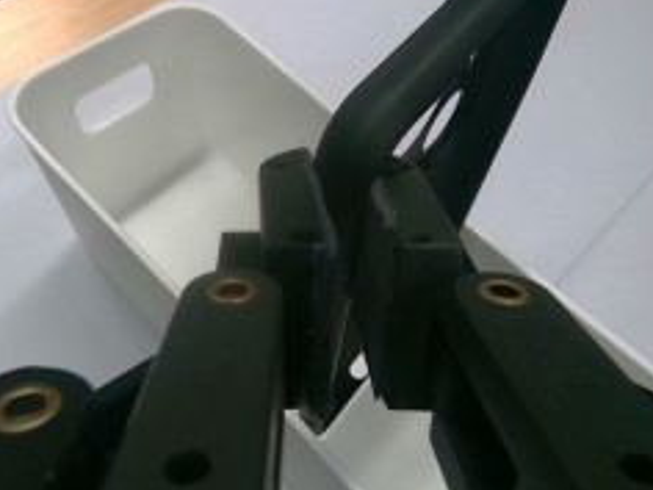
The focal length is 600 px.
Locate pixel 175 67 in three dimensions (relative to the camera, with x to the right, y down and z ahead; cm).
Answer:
(-6.9, -8.1, 27.2)

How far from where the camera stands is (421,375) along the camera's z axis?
0.304 feet

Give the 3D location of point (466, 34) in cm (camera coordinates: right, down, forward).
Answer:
(2.4, -3.7, 10.6)

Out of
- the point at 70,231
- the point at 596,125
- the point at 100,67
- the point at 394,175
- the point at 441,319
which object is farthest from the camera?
the point at 596,125

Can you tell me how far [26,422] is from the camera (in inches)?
2.39

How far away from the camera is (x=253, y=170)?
0.307 meters

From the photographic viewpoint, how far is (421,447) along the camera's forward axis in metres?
0.260

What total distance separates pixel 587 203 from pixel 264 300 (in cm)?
30.3

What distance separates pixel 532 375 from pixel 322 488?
5.83 inches

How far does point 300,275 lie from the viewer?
88 millimetres

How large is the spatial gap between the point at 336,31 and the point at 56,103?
20.8cm

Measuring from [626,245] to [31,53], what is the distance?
0.380m

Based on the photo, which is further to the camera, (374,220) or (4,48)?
(4,48)

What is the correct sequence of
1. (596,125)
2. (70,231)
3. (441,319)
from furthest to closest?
(596,125) > (70,231) > (441,319)

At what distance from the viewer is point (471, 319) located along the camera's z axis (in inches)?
2.98

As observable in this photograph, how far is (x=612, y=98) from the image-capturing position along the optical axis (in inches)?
15.12

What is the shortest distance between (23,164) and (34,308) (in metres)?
0.088

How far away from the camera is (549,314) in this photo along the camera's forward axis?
0.253 feet

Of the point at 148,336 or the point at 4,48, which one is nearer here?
the point at 148,336

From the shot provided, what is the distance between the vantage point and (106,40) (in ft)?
0.780

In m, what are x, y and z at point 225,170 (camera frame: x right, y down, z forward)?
(-0.054, -0.040, 0.320)

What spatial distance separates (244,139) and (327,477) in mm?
174

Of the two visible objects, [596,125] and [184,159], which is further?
[596,125]
